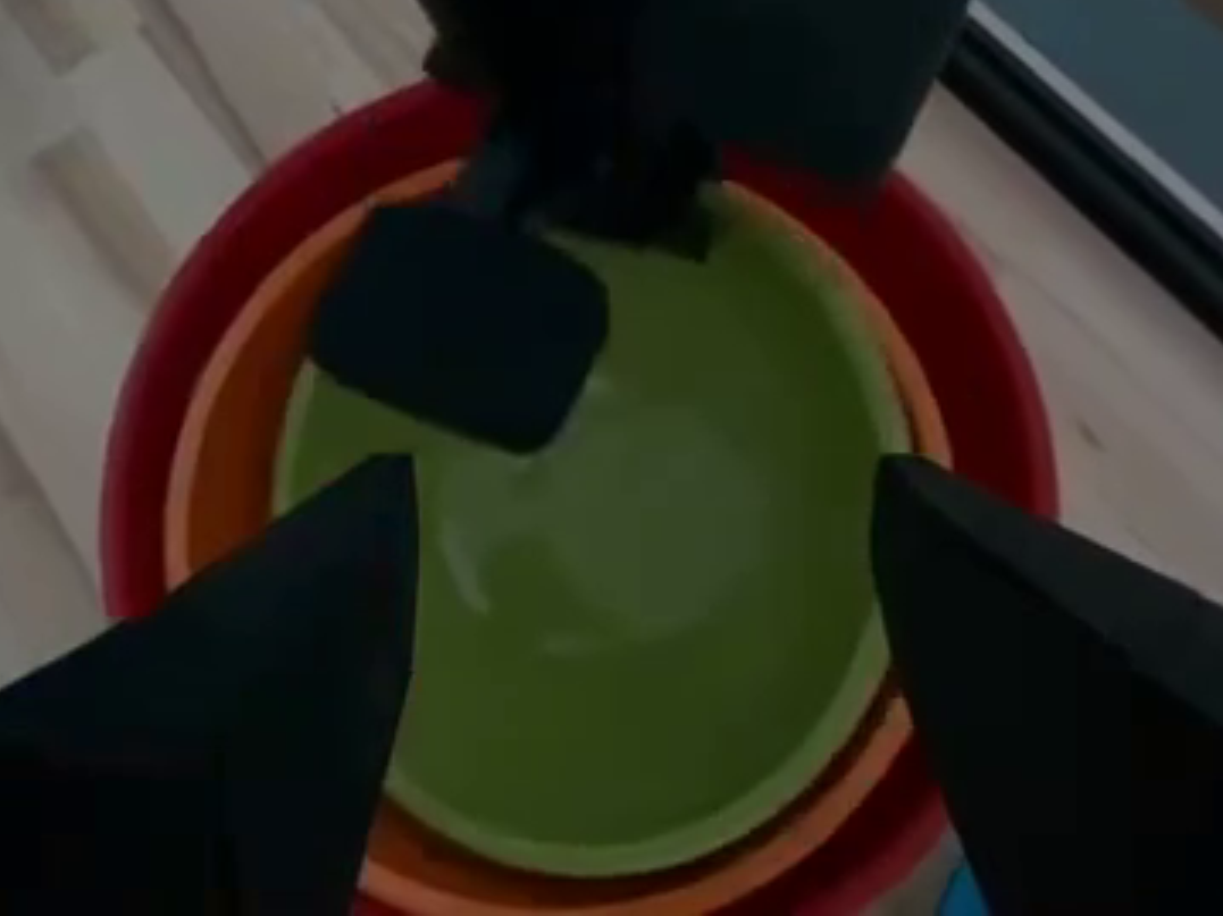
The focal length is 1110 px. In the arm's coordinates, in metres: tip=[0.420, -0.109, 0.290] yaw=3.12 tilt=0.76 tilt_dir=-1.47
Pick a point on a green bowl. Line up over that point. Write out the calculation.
Green bowl: pixel (648, 665)
Spot straight below the gripper: (665, 687)
Gap right in the picture ≈ -0.005 m
Gap up in the picture ≈ 0.003 m
Picture right, in the arm's axes = (cos(yaw), sin(yaw)) = (cos(3.12), sin(3.12)) = (-1.000, 0.022)
Picture up, in the arm's axes = (-sin(yaw), cos(yaw)) = (-0.022, -1.000)
Move = gap right × picture right + gap up × picture up = -0.005 × (-1.000, 0.022) + 0.003 × (-0.022, -1.000) = (0.005, -0.003) m
Goal = tip + move = (0.420, -0.109) + (0.005, -0.003) = (0.425, -0.112) m
Length of the move = √(0.005² + (-0.003)²) = 0.006 m
Already lined up (within 0.02 m)? 0.006 < 0.02, so yes
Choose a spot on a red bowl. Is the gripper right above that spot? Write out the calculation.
Red bowl: pixel (897, 240)
Spot straight below the gripper: (665, 687)
Gap right in the picture ≈ 0.076 m
Gap up in the picture ≈ 0.124 m
Picture right, in the arm's axes = (cos(yaw), sin(yaw)) = (cos(3.12), sin(3.12)) = (-1.000, 0.022)
Picture up, in the arm's axes = (-sin(yaw), cos(yaw)) = (-0.022, -1.000)
Move = gap right × picture right + gap up × picture up = 0.076 × (-1.000, 0.022) + 0.124 × (-0.022, -1.000) = (-0.079, -0.122) m
Goal = tip + move = (0.420, -0.109) + (-0.079, -0.122) = (0.341, -0.231) m
Length of the move = √((-0.079)² + (-0.122)²) = 0.145 m
Lined up (within 0.02 m)? 0.145 ≥ 0.02, so no
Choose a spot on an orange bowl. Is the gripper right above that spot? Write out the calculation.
Orange bowl: pixel (240, 444)
Spot straight below the gripper: (665, 687)
Gap right in the picture ≈ -0.122 m
Gap up in the picture ≈ 0.062 m
Picture right, in the arm's axes = (cos(yaw), sin(yaw)) = (cos(3.12), sin(3.12)) = (-1.000, 0.022)
Picture up, in the arm's axes = (-sin(yaw), cos(yaw)) = (-0.022, -1.000)
Move = gap right × picture right + gap up × picture up = -0.122 × (-1.000, 0.022) + 0.062 × (-0.022, -1.000) = (0.121, -0.065) m
Goal = tip + move = (0.420, -0.109) + (0.121, -0.065) = (0.541, -0.174) m
Length of the move = √(0.121² + (-0.065)²) = 0.137 m
Lined up (within 0.02 m)? 0.137 ≥ 0.02, so no
